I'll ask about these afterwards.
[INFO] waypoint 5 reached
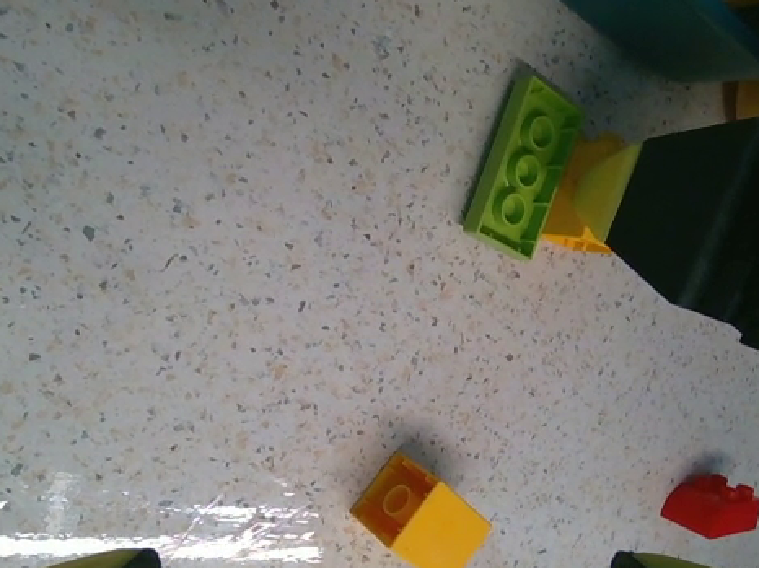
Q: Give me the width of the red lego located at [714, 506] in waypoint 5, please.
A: approx. 50 mm
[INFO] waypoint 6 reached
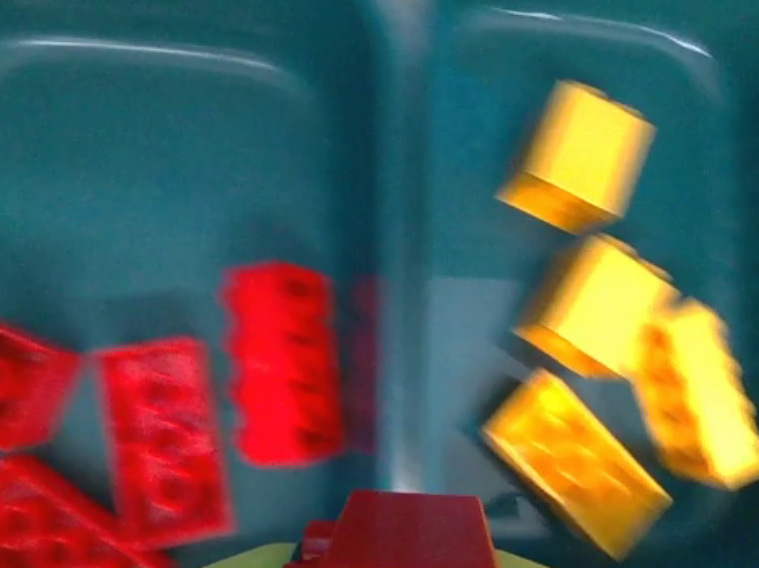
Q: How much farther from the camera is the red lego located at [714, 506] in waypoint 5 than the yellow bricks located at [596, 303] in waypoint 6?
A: 129 mm
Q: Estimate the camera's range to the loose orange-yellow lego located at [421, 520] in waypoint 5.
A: approx. 235 mm
